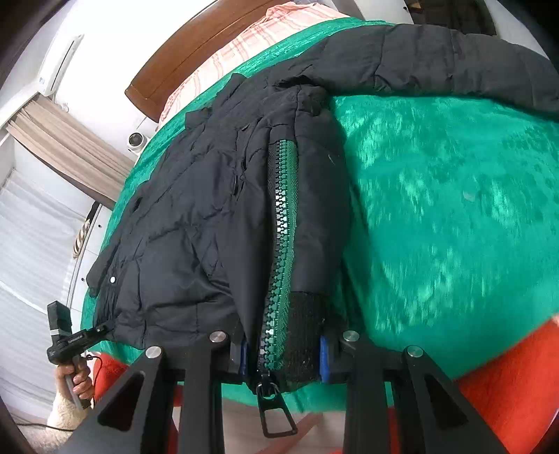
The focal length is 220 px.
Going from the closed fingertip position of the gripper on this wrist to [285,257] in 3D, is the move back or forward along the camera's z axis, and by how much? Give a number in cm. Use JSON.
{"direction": "back", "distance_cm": 2.5}

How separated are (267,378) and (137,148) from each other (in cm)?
237.0

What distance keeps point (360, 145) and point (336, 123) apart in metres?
0.05

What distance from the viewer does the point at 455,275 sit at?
0.285 feet

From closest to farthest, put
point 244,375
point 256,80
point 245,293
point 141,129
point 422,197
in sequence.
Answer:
point 244,375 < point 245,293 < point 422,197 < point 256,80 < point 141,129

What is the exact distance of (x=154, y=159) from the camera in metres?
0.64

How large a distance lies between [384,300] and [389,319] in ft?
0.03

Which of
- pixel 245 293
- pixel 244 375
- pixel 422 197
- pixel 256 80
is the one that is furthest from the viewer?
pixel 256 80

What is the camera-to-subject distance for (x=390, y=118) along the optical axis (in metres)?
0.15

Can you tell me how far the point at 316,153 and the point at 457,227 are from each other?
0.10 meters

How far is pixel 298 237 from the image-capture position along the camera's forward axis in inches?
4.24

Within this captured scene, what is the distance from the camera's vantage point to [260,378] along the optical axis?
0.237ft

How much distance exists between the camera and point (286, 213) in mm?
114

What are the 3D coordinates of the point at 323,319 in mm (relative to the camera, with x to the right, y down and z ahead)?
(18, 35, 90)

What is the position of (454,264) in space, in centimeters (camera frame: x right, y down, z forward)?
(9.2, 1.3, 8.9)

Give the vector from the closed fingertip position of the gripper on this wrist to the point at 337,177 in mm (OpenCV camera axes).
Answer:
(34, -76, 3)

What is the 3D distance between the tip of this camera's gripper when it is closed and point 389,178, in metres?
0.11

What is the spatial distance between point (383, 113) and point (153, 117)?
7.026 feet

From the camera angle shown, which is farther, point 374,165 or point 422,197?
point 374,165

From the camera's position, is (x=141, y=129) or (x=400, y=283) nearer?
(x=400, y=283)

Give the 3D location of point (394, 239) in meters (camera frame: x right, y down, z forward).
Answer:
(0.065, 0.000, 0.115)

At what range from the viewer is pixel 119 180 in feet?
5.68

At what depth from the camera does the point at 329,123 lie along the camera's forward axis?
163 mm

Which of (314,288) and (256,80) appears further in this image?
(256,80)

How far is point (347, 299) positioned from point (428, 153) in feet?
0.39

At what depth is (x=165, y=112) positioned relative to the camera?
1.39 metres

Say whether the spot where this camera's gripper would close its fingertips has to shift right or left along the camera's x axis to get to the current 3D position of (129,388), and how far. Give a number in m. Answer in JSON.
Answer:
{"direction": "left", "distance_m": 0.051}
